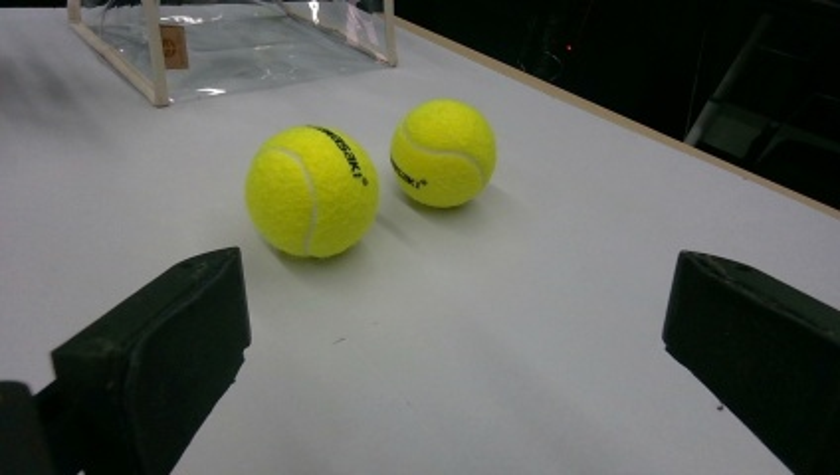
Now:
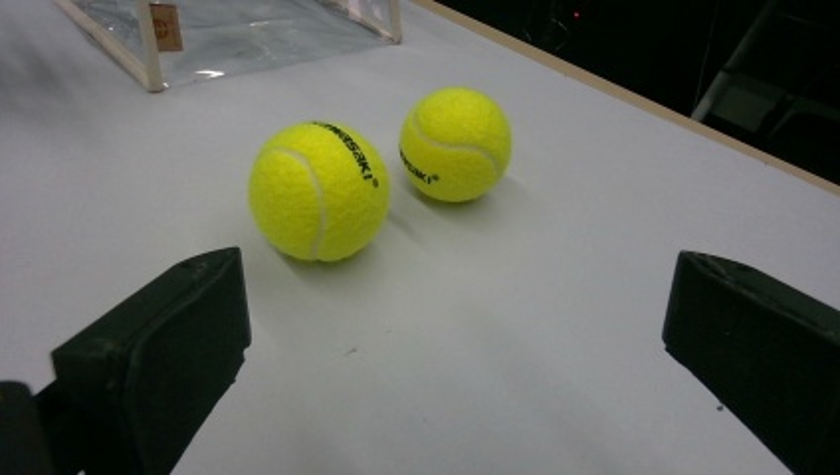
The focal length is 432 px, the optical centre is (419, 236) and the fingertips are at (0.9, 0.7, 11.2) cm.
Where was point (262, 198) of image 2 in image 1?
[257, 194]
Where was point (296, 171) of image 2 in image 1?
[290, 167]
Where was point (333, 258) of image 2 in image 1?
[325, 254]
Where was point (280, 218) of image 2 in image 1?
[274, 212]
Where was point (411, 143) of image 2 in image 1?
[400, 149]
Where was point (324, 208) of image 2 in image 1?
[316, 202]
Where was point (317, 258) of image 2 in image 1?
[310, 254]
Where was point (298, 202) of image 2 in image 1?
[291, 197]
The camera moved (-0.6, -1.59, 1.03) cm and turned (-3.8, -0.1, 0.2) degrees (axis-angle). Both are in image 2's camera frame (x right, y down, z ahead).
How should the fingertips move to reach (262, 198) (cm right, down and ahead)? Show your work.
In image 1: (257, 194)
Lens distortion: small
Without the rotation = (257, 194) rotated by (3.8, 0.1, -0.2) degrees = (256, 165)
Shift in y = 165 − 198 = -33 px
Pixels from centre = 165 − 236 = -71 px
Depth = (focal length × move down − pixels from centre × move ahead) ÷ shift = (432 × (-1.59) − (-71) × 1.03) ÷ (-33) = (-686.88 − (-73.13)) ÷ (-33) = -613.75 ÷ (-33) = 18.6 cm
Right of the camera = (x − centre x) × depth ÷ focal length = (262 − 419) × 18.6 ÷ 432 = -6.8 cm
Down from the camera = (y − centre y) × depth ÷ focal length = (198 − 236) × 18.6 ÷ 432 = -1.6 cm
Offset = (right, down, depth) − fingertips = (-6.8, -1.6, 18.6) − (0.9, 0.7, 11.2) = (-7.7, -2.3, 7.4) cm
Between the fingers? no
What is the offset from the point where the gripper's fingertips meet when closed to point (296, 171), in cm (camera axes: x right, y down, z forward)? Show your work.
In image 1: (290, 167)
Lens distortion: small
Without the rotation = (290, 167) rotated by (3.8, 0.1, -0.2) degrees = (289, 138)
Shift in y = 138 − 171 = -33 px
Pixels from centre = 138 − 236 = -98 px
Depth = (focal length × move down − pixels from centre × move ahead) ÷ shift = (432 × (-1.59) − (-98) × 1.03) ÷ (-33) = (-686.88 − (-100.94)) ÷ (-33) = -585.94 ÷ (-33) = 17.8 cm
Right of the camera = (x − centre x) × depth ÷ focal length = (296 − 419) × 17.8 ÷ 432 = -5.1 cm
Down from the camera = (y − centre y) × depth ÷ focal length = (171 − 236) × 17.8 ÷ 432 = -2.7 cm
Offset = (right, down, depth) − fingertips = (-5.1, -2.7, 17.8) − (0.9, 0.7, 11.2) = (-6.0, -3.4, 6.6) cm
Between the fingers? no
